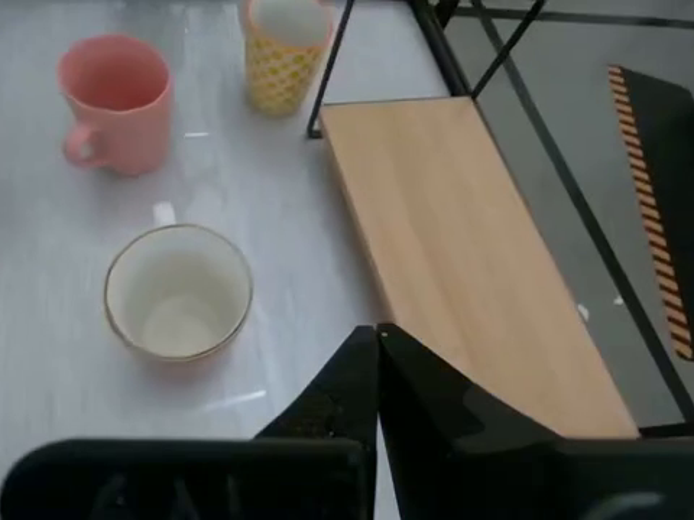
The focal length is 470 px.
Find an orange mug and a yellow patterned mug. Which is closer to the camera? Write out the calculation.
Orange mug: pixel (113, 71), depth ≈ 39.9 cm
Yellow patterned mug: pixel (289, 23), depth ≈ 44.4 cm
Depths: 39.9 < 44.4
Answer: orange mug
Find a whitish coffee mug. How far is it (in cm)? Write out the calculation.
Position in the image: (152, 273)
Edges: (104, 292), (250, 292)
Apparent size = 250 − 104 = 146 px
Actual size ≈ 8.9 cm
Distance = focal length × actual size / apparent size = 470 × 8.9 / 146 = 28.7 cm
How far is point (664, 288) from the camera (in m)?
1.720
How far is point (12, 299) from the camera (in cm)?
37.6
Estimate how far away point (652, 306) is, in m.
1.666
